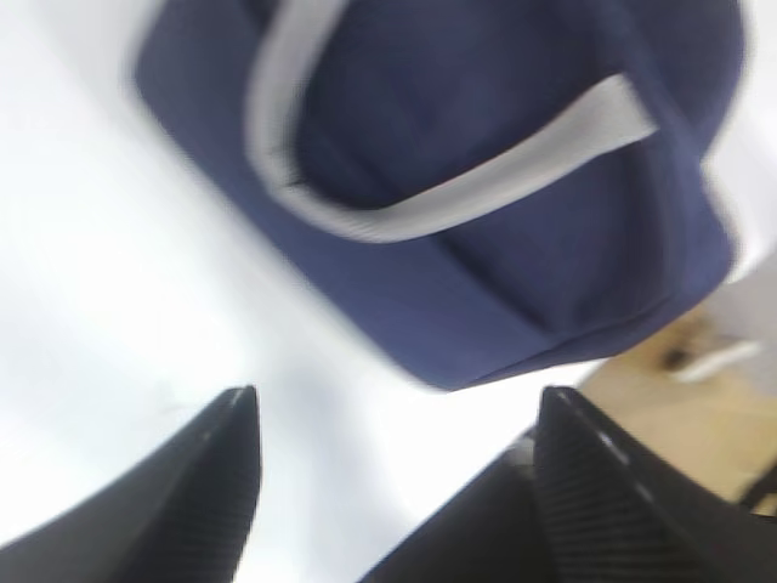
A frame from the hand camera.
Is the grey strap leftwards compared to the claw?
1) No
2) Yes
1
What's the straight-line gap from fingertip to the bag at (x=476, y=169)?
1) 12.2 centimeters
2) 21.5 centimeters
1
how much further does the gripper need to advance to be level with the grey strap
1) 9.8 centimeters
2) 14.5 centimeters
1
in the cam frame, jaws up or down toward the grey strap
1) up
2) down
1
